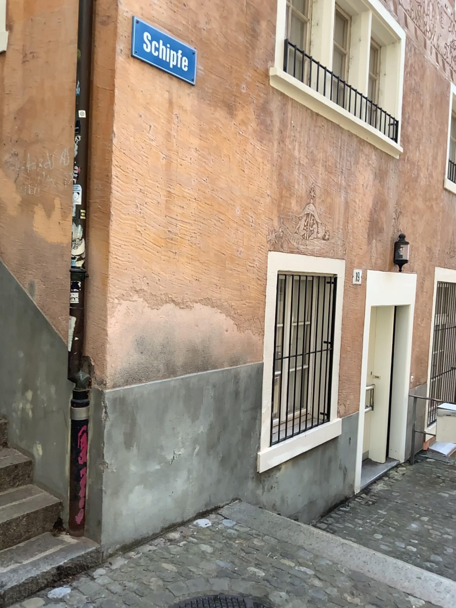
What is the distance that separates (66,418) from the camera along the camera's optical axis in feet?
9.70

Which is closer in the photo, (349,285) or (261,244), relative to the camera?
(261,244)

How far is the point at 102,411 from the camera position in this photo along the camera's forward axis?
111 inches

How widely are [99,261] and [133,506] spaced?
56.4 inches

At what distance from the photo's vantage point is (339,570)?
2850 mm

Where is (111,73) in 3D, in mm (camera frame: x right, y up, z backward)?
(-619, 1206, -2680)

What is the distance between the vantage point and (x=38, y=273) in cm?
310

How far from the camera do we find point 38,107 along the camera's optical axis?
310 cm

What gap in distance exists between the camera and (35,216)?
311cm

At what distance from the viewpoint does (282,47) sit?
3.86 metres

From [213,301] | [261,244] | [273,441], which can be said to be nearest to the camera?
[213,301]

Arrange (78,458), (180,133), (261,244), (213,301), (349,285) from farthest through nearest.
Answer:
(349,285) → (261,244) → (213,301) → (180,133) → (78,458)

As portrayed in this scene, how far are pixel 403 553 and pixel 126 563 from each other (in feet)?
8.83

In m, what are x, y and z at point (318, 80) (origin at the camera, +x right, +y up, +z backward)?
(0.78, 1.93, -4.42)

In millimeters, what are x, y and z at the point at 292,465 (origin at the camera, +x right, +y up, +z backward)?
(556, -1438, -4473)

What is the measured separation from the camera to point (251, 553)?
296 cm

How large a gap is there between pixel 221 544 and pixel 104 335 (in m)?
1.45

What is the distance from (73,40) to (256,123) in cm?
135

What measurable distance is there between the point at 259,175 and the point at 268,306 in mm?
999

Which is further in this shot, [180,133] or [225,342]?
[225,342]

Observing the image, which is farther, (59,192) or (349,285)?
(349,285)

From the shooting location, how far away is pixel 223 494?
368 centimetres

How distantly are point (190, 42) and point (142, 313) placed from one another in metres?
1.67
